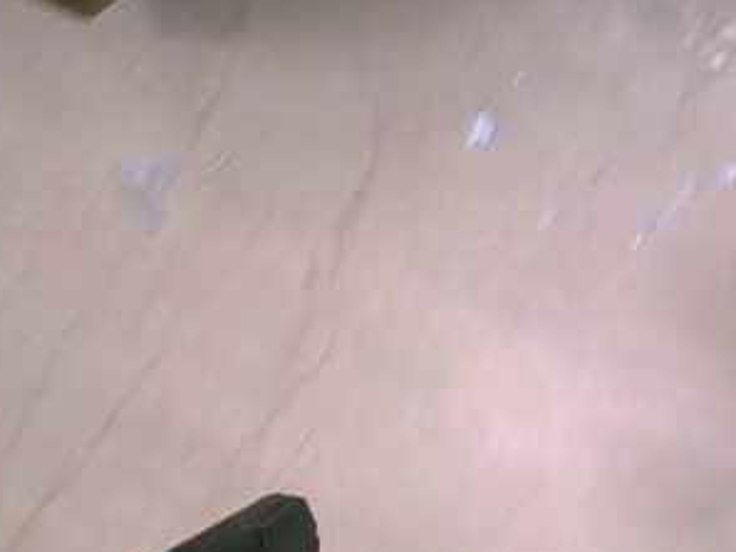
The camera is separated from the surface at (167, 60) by 10 inches.
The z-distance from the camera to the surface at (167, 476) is 11 inches.
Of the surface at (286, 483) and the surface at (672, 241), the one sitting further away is the surface at (286, 483).
